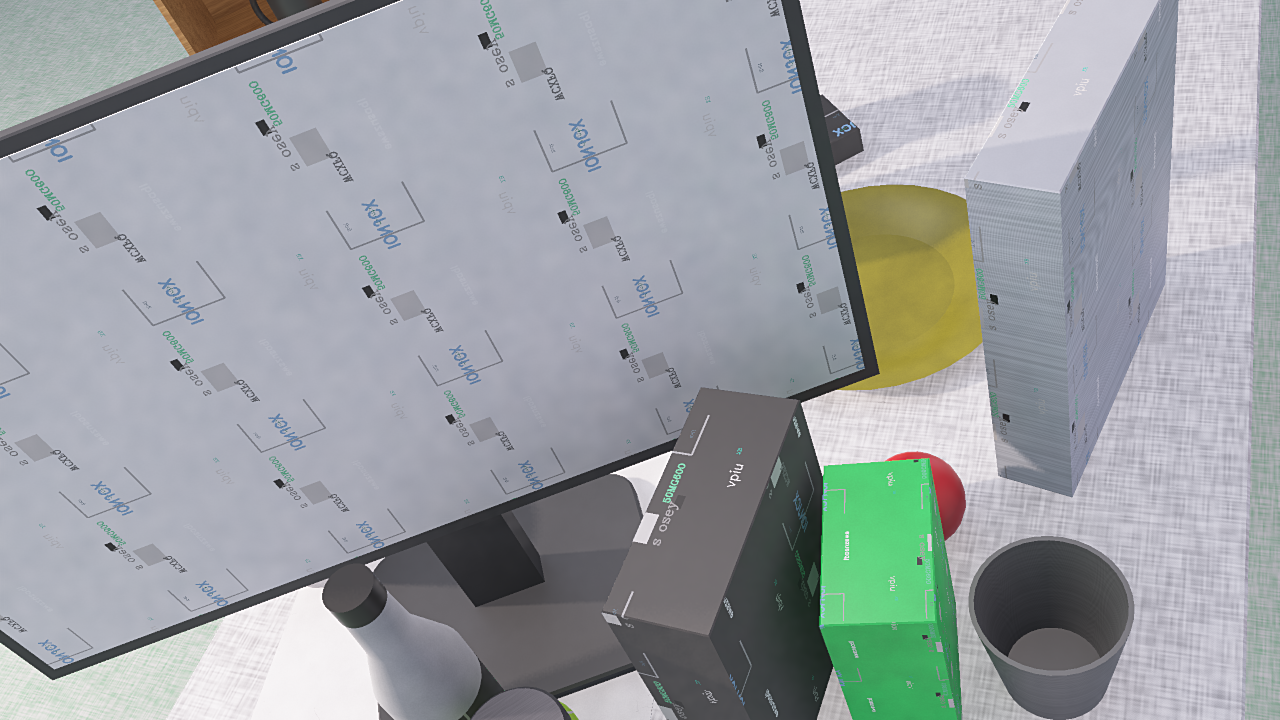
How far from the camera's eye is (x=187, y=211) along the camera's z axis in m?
0.588

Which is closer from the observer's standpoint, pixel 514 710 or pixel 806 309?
pixel 514 710

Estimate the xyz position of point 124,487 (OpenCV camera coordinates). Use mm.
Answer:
(-305, 75, 706)

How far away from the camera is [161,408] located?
67.1 cm

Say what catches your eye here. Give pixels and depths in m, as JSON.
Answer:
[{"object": "monitor", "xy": [402, 313], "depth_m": 0.662}, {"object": "bottle", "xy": [408, 652], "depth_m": 0.667}]

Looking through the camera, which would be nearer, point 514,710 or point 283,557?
point 514,710

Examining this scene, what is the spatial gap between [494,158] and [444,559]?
0.338 meters

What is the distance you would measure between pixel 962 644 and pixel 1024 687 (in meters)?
0.084

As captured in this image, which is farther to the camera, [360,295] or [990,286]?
[990,286]

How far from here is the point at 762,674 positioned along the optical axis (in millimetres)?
657

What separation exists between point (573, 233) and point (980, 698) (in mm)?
383

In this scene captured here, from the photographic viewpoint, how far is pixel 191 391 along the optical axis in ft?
2.189

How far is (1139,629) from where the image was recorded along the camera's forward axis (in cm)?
74.0

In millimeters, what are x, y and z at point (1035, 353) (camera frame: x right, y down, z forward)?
(238, -4, 719)

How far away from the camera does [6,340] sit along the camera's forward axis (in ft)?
2.023

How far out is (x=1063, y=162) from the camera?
2.059 feet

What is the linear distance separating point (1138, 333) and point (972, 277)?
0.455ft

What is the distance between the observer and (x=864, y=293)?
0.985 m
